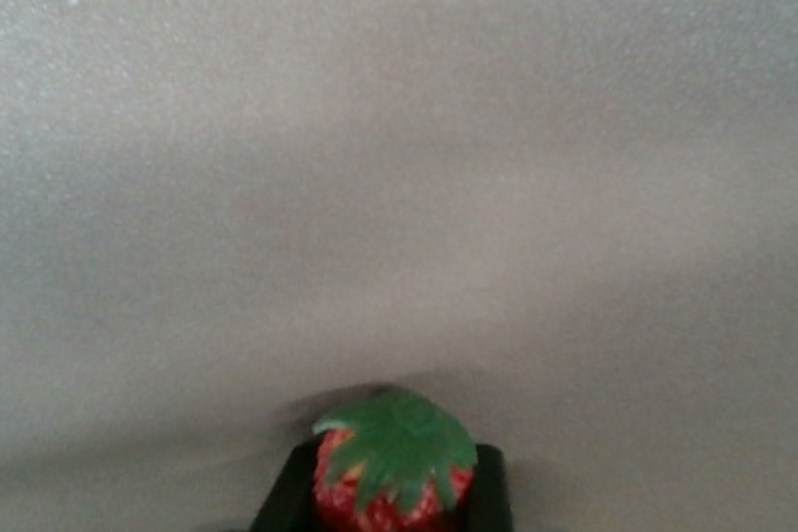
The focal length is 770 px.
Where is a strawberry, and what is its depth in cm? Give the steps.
Pixel: (394, 455)
Edge pixels: (314, 486), (469, 486)
Size in pixels = 469 - 314 = 155 px
Actual size ≈ 2.7 cm
Depth = focal length * actual size / size in pixels = 770 * 2.7 / 155 = 13.4 cm
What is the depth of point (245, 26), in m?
0.134
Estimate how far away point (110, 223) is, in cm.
14.1
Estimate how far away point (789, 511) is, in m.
0.155
